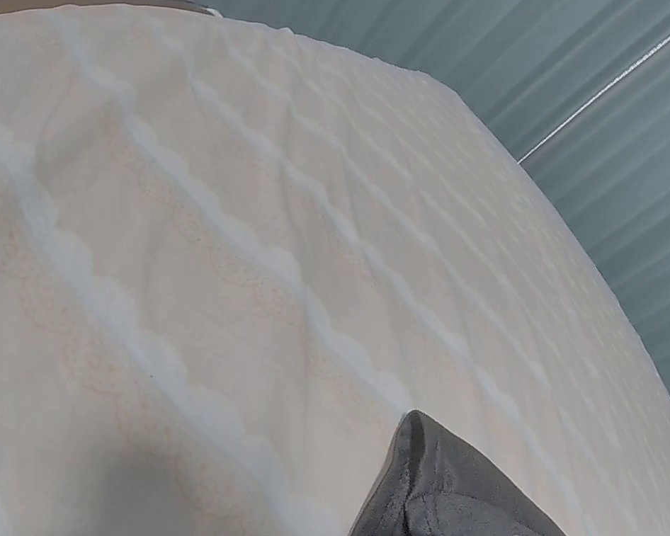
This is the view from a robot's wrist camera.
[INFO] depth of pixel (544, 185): 124.0 cm.
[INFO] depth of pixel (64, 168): 14.7 cm.
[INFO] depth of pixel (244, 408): 12.6 cm.
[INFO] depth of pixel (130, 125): 18.9 cm.
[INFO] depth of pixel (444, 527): 12.8 cm.
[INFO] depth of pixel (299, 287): 18.3 cm.
